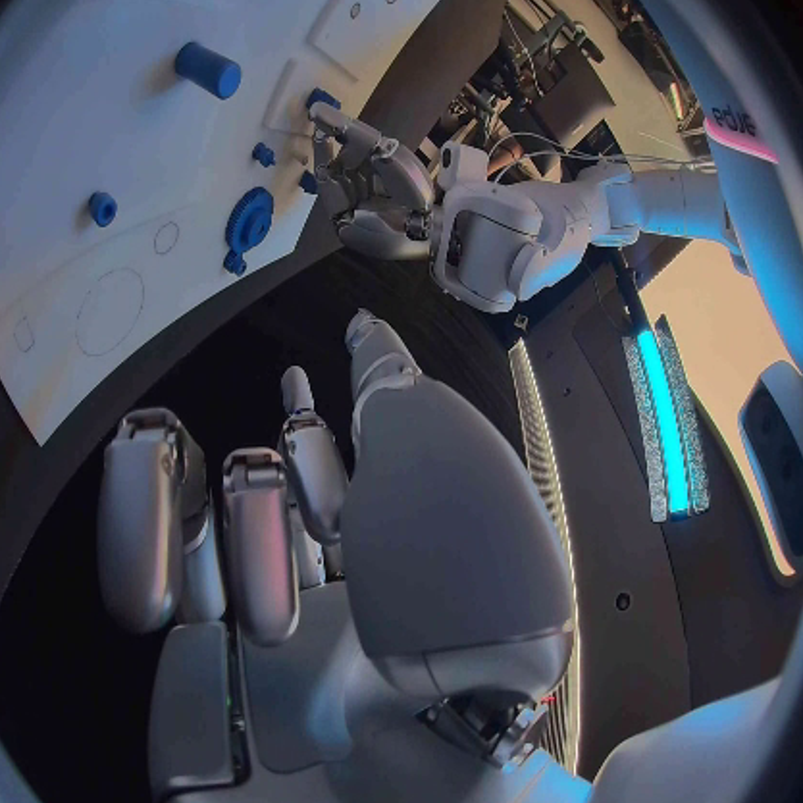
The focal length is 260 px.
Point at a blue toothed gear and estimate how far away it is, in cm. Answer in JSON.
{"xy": [251, 216], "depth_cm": 20.8}
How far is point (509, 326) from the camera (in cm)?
236.0
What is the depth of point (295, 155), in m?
0.212
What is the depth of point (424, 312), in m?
1.753
